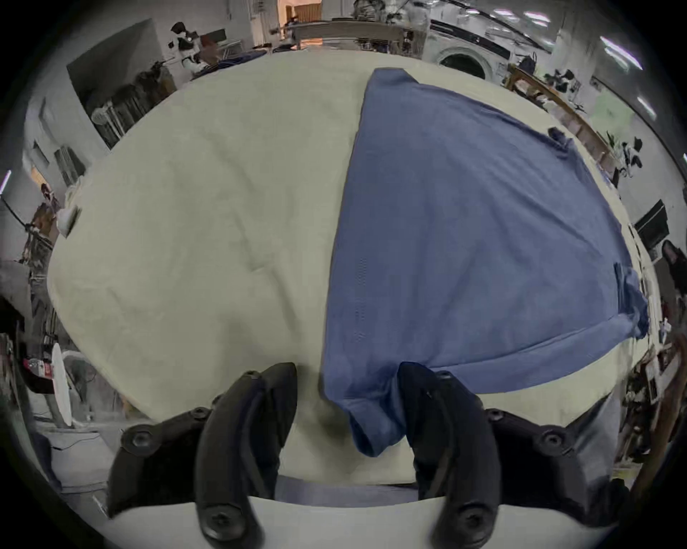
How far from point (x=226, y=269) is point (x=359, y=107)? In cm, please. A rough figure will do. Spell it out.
Twenty-four centimetres
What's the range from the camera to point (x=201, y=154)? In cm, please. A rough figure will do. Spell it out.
Seventeen centimetres
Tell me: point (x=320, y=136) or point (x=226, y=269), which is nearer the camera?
Point (x=226, y=269)
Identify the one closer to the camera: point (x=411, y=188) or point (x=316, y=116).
Point (x=411, y=188)
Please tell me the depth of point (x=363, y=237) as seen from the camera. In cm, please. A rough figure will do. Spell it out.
Sixteen centimetres
